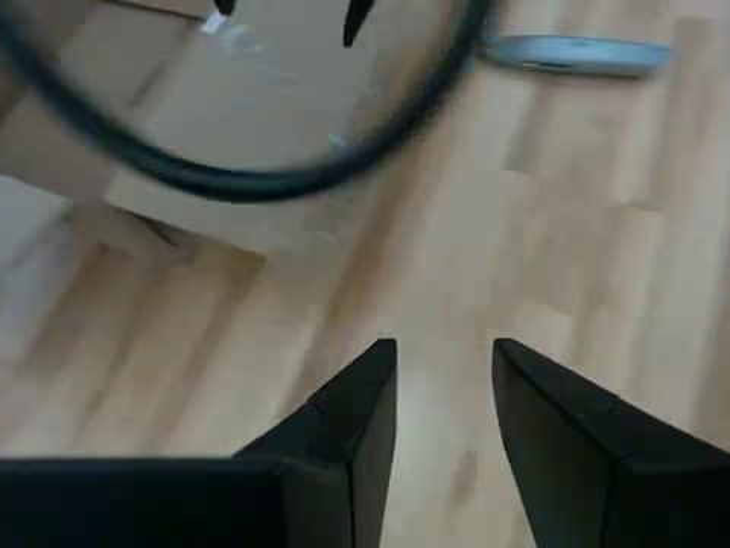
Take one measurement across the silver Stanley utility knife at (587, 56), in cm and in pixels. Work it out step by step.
Physical size ~ 15.8 cm
Edges: (481, 48), (664, 62)
Size in the image = sqrt((664 - 481)**2 + (62 - 48)**2) = 184 px
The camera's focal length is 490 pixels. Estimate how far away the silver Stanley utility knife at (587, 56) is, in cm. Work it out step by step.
Distance from the camera = focal length * physical size / size in the image = 490 * 15.8 / 184 = 42.1 cm
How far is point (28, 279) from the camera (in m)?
0.420
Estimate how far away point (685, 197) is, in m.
0.383
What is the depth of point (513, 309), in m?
0.364
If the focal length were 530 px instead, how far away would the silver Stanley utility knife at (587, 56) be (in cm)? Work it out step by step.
Distance from the camera = focal length * physical size / size in the image = 530 * 15.8 / 184 = 45.5 cm
